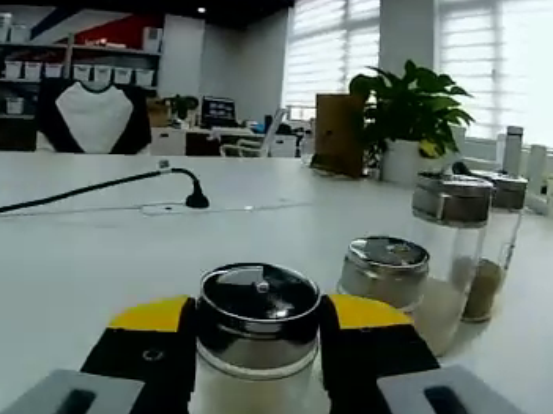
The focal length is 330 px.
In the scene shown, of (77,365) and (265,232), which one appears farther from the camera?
(265,232)

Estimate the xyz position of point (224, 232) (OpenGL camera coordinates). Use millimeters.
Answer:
(-66, -33, -422)

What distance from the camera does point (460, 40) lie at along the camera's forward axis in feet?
6.841

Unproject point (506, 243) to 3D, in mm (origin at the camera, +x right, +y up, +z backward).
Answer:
(179, -36, -214)

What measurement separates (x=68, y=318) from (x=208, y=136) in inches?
117.95

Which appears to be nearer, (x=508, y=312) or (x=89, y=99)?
(x=508, y=312)

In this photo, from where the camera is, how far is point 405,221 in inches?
21.23

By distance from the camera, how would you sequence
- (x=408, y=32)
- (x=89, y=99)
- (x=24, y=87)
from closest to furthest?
(x=89, y=99), (x=408, y=32), (x=24, y=87)

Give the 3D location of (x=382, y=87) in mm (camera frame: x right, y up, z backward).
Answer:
(306, 333, -870)

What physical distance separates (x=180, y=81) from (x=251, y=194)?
15.456 ft

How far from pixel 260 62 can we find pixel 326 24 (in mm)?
1483

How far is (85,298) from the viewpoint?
0.729 ft

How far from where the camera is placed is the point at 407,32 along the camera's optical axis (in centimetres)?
246.3

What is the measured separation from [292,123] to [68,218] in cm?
365.3

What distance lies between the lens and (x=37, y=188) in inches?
18.47

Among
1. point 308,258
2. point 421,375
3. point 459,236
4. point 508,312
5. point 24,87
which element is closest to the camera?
point 421,375

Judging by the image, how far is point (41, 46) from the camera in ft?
11.303

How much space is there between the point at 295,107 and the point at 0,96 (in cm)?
426.4

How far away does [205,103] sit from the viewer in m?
3.207

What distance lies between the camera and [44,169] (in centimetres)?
61.4

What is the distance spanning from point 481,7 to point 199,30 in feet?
14.127

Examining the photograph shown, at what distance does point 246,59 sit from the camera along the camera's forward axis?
16.322 ft
